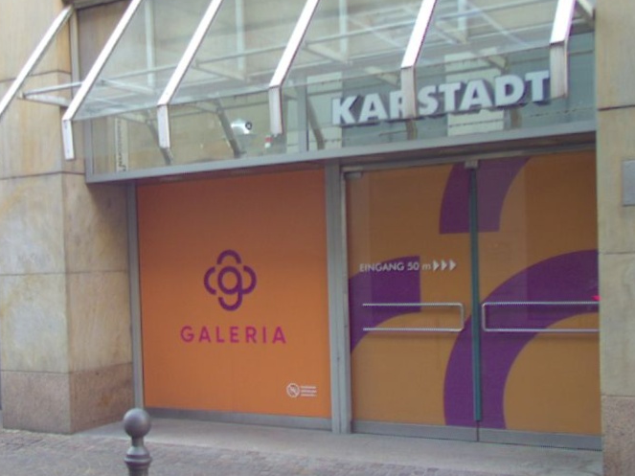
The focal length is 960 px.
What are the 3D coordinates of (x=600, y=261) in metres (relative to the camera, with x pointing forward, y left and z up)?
(7.70, -2.03, -0.19)

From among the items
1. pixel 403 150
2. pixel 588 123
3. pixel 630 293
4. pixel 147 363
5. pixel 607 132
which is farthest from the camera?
pixel 147 363

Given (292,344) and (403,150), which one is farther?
(292,344)

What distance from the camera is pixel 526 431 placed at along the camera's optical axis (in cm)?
788

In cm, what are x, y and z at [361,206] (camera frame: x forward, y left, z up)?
(842, -34, 25)

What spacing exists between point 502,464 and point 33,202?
4.52 m

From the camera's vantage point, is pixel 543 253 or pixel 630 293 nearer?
pixel 630 293

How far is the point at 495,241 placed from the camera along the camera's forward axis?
7993 mm

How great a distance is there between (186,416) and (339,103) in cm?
334

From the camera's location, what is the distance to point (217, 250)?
8922mm

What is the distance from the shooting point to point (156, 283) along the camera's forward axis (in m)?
9.19

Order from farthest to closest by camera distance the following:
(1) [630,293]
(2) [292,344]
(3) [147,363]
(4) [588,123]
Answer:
(3) [147,363] > (2) [292,344] > (4) [588,123] > (1) [630,293]

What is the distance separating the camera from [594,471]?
22.9ft

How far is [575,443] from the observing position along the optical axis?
305 inches

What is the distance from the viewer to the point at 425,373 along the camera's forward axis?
818 cm

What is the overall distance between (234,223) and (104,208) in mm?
1243

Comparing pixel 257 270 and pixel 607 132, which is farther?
pixel 257 270

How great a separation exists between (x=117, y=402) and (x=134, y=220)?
1.73m

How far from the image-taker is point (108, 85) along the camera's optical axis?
8.40 metres

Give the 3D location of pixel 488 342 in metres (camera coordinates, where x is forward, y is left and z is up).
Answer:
(7.95, -1.30, -0.80)

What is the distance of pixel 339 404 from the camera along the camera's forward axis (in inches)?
332

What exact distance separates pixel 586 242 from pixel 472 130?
1.22 m

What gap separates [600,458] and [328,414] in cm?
220
